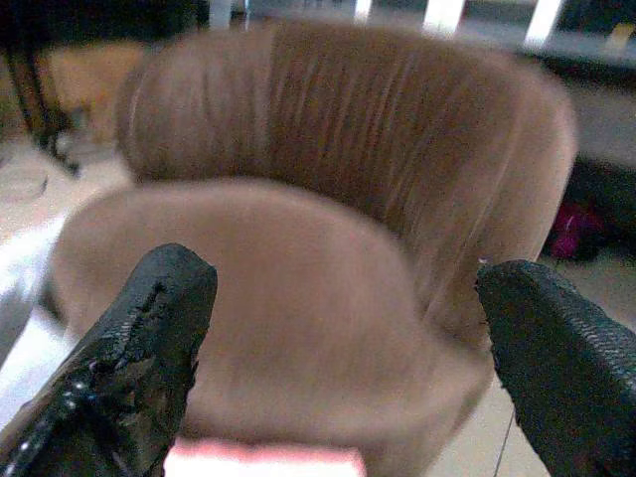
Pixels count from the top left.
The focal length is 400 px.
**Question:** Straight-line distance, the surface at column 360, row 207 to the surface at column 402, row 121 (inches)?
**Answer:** Best guess: 7.3 in.

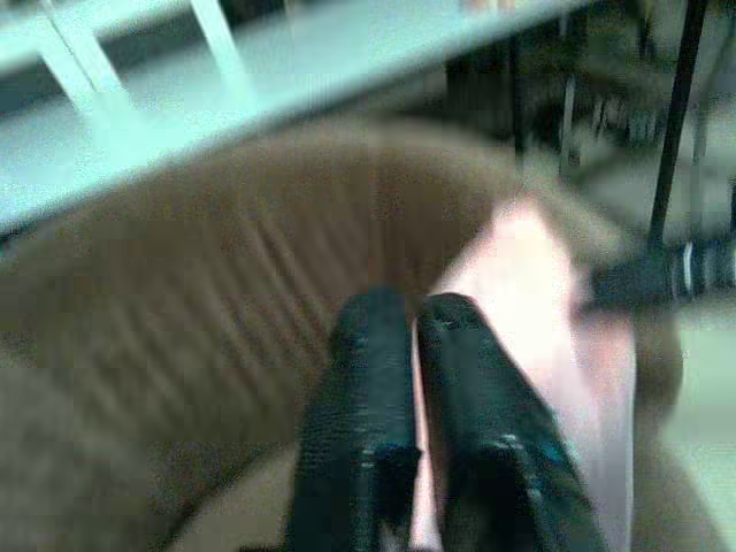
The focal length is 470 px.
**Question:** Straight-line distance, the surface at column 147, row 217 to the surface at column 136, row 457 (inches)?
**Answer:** Best guess: 11.0 in.

